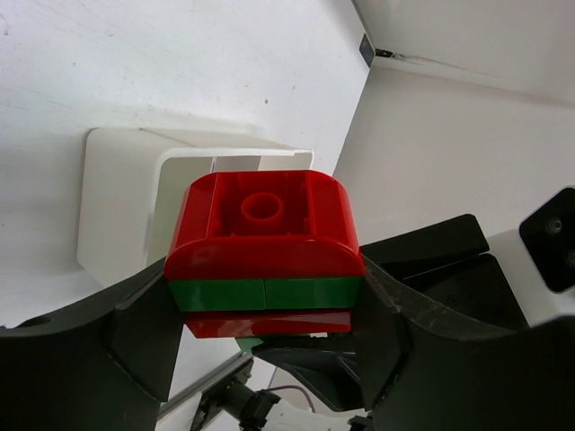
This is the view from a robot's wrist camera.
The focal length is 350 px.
Q1. Can you measure the surface at column 271, row 259 to the surface at column 504, row 223?
A1. 83.7 cm

Q2. So how far is the surface at column 285, row 15 from the surface at column 548, row 136?
A2. 63.4 cm

Q3. Let me know the depth of the surface at column 271, row 259.
A3. 10.4 cm

Q4. What's the range from the camera to the surface at column 367, row 401?
A4. 10.8 cm

Q5. Tell me the distance from the camera to the surface at column 285, row 15.
A5. 44.5 cm

